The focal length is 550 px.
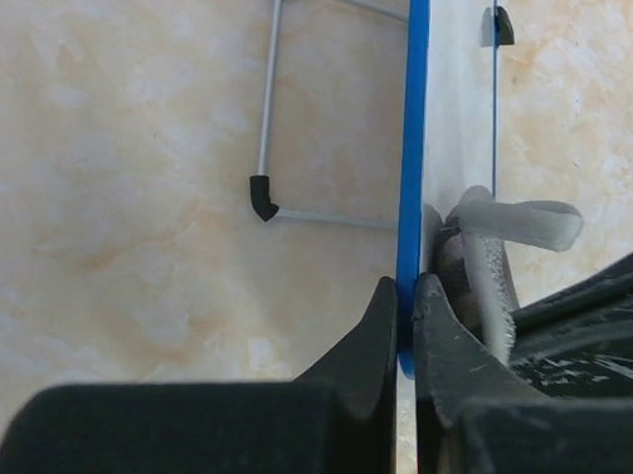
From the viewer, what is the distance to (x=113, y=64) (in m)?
0.30

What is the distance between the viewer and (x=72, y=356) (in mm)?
276

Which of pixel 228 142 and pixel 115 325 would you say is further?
pixel 228 142

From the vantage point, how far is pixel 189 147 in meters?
0.31

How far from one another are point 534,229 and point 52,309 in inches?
8.96

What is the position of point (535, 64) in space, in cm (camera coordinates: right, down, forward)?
(17.3, -13.7, 40.6)

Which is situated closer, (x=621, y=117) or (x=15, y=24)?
(x=15, y=24)

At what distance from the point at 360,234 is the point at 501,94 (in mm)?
163

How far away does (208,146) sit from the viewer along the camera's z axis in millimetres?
312

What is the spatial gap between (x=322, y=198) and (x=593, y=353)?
0.21 m

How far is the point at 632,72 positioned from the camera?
1.462 ft

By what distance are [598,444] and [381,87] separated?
345 mm

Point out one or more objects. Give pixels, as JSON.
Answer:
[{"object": "wire stand", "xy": [268, 93]}]

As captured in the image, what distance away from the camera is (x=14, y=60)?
28.9cm

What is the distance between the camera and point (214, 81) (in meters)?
0.32

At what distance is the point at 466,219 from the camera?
0.16 metres

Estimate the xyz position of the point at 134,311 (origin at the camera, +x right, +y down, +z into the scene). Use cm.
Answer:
(-8.8, 3.6, 28.7)

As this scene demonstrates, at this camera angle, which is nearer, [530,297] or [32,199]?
[32,199]
